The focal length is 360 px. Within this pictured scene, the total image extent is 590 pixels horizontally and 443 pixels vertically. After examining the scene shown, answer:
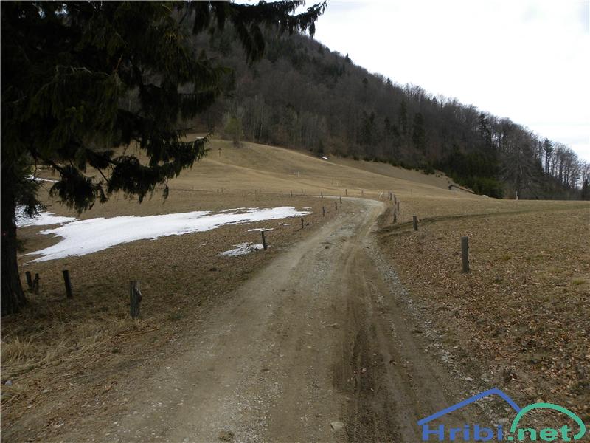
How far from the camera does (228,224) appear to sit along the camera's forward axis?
23.6 meters

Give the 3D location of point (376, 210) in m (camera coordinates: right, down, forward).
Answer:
(6.64, -0.93, 28.95)

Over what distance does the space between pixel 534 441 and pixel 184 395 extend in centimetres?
425

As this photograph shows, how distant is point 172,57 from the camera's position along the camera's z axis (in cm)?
647

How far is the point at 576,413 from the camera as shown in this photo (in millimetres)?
4215

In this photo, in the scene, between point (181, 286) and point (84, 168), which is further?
point (181, 286)

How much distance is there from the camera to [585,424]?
4.04 m

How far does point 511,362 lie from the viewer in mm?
5324

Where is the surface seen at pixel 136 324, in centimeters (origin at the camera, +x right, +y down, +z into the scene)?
(-328, 212, 734)

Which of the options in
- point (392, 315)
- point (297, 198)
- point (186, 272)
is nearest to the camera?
point (392, 315)

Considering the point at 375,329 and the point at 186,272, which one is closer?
the point at 375,329

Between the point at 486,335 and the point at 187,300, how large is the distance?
22.0 ft

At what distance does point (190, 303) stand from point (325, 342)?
392 cm

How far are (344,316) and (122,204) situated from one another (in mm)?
37506

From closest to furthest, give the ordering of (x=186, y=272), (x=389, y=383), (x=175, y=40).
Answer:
1. (x=389, y=383)
2. (x=175, y=40)
3. (x=186, y=272)

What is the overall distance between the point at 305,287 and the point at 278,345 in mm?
3536

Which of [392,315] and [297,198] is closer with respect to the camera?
[392,315]

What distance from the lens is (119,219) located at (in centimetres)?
3000

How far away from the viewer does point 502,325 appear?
6.34 m

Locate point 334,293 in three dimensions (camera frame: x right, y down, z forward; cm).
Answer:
(104, 189, 933)

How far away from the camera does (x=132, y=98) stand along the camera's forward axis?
8453 millimetres

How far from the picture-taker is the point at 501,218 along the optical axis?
17.1m

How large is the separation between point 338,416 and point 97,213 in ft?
120
